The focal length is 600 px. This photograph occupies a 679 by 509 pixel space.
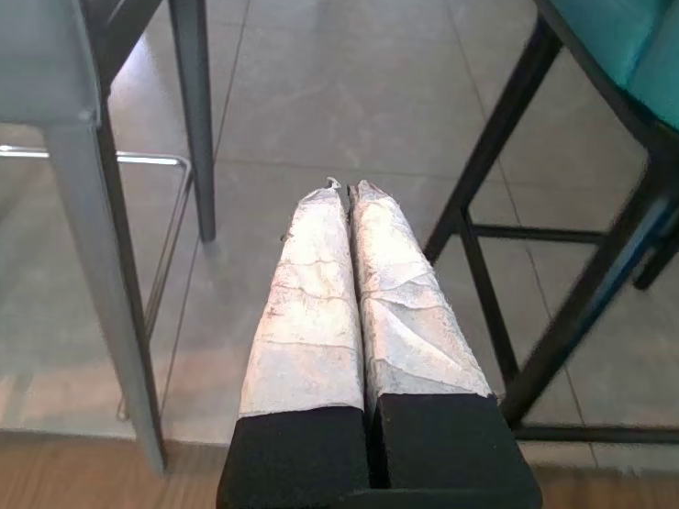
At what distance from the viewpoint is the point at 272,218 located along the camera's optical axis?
43.85 inches

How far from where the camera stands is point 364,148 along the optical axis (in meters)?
1.289

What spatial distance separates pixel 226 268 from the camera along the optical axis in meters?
1.015

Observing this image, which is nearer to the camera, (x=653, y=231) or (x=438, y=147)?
(x=653, y=231)

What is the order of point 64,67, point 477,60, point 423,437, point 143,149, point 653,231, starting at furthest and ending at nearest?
point 477,60 → point 143,149 → point 653,231 → point 64,67 → point 423,437

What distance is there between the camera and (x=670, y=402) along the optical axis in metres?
0.939

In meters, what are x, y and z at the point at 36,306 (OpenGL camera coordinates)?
(-0.479, -0.083, -0.907)

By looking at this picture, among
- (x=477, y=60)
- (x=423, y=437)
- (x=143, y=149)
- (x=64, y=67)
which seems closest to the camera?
(x=423, y=437)

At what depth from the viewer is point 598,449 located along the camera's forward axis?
0.873 m

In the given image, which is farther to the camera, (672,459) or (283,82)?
(283,82)

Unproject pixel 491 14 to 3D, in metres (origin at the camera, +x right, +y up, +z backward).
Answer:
(0.449, 0.719, -1.797)

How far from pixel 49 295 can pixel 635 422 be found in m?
0.914

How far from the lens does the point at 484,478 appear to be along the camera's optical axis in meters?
0.074

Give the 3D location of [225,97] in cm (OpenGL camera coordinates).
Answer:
(-26.9, 36.7, -136.9)

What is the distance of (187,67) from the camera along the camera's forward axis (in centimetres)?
77.7

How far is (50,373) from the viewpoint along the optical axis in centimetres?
83.4

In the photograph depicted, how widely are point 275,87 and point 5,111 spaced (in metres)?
1.094

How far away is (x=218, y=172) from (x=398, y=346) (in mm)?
1135

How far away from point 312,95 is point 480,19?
2.193ft

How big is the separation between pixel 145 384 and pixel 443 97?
1.085 m

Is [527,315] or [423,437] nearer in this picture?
[423,437]

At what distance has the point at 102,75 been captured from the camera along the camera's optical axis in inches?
15.09

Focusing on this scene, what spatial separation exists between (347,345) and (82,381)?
33.37 inches
